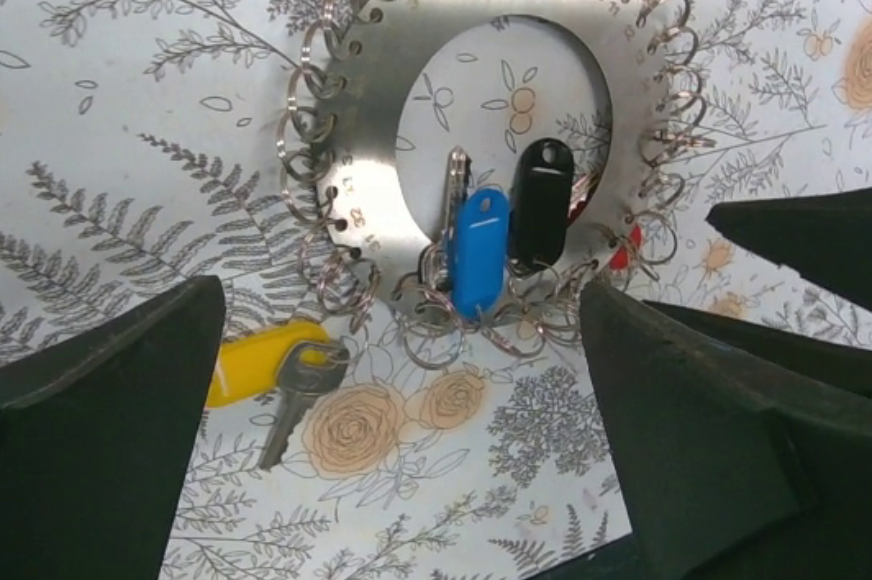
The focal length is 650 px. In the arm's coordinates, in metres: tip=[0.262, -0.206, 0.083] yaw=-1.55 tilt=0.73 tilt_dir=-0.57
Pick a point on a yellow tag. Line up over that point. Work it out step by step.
Yellow tag: at (248, 361)
Spot straight below the gripper: (310, 223)
Gap right in the picture ≈ -0.023 m
Gap up in the picture ≈ -0.043 m
Picture right, in the arm's axes = (cos(yaw), sin(yaw)) = (cos(-1.55), sin(-1.55)) = (0.021, -1.000)
Picture up, in the arm's axes = (-sin(yaw), cos(yaw)) = (1.000, 0.021)
Move = gap right × picture right + gap up × picture up = -0.023 × (0.021, -1.000) + (-0.043) × (1.000, 0.021) = (-0.043, 0.022) m
New position = tip + move = (0.262, -0.206) + (-0.043, 0.022) = (0.219, -0.184) m
Distance to move = √((-0.043)² + 0.022²) = 0.048 m
Already lined up (within 0.02 m)? 0.048 ≥ 0.02, so no
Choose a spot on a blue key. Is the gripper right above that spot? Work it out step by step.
Blue key: at (481, 236)
Spot straight below the gripper: (310, 223)
Gap right in the picture ≈ 0.056 m
Gap up in the picture ≈ -0.009 m
Picture right, in the arm's axes = (cos(yaw), sin(yaw)) = (cos(-1.55), sin(-1.55)) = (0.021, -1.000)
Picture up, in the arm's axes = (-sin(yaw), cos(yaw)) = (1.000, 0.021)
Move = gap right × picture right + gap up × picture up = 0.056 × (0.021, -1.000) + (-0.009) × (1.000, 0.021) = (-0.008, -0.056) m
New position = tip + move = (0.262, -0.206) + (-0.008, -0.056) = (0.254, -0.262) m
Distance to move = √((-0.008)² + (-0.056)²) = 0.057 m
Lined up (within 0.02 m)? 0.057 ≥ 0.02, so no
